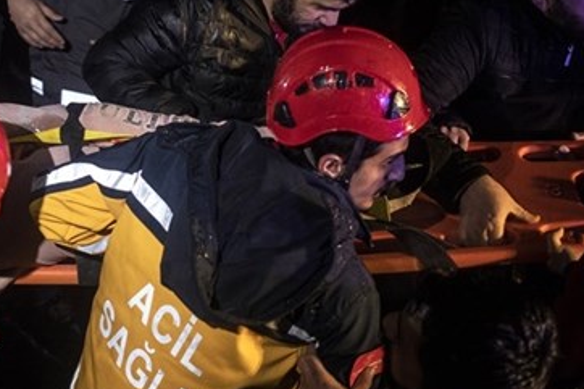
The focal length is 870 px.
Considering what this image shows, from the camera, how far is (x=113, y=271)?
2597 mm

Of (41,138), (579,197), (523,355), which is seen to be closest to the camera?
(523,355)

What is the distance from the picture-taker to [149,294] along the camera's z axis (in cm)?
247

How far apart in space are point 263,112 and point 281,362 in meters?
1.75

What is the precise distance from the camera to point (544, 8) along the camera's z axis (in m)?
4.39

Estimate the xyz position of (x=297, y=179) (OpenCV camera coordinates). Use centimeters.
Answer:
(1, -4, 236)

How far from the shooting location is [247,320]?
229cm

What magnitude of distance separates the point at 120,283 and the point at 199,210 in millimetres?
446

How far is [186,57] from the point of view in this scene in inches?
152

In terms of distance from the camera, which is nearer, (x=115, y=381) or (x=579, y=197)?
(x=115, y=381)

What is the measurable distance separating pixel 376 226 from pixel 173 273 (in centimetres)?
140

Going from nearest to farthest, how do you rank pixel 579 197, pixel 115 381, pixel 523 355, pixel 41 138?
pixel 523 355 < pixel 115 381 < pixel 41 138 < pixel 579 197

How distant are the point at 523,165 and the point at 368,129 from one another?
160 centimetres

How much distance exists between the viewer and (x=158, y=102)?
3.82 metres

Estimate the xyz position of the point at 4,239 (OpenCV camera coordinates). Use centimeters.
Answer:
(-99, 16, 293)

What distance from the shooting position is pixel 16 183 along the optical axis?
2.88 metres

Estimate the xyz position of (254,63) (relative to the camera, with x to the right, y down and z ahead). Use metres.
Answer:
(-0.17, -0.58, 3.85)

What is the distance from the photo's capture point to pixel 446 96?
4.37 meters

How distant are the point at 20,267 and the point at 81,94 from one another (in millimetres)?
1835

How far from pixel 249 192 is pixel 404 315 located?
20.8 inches

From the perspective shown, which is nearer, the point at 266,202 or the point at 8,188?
the point at 266,202

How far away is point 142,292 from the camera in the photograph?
8.16 ft

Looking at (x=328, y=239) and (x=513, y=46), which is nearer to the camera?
(x=328, y=239)
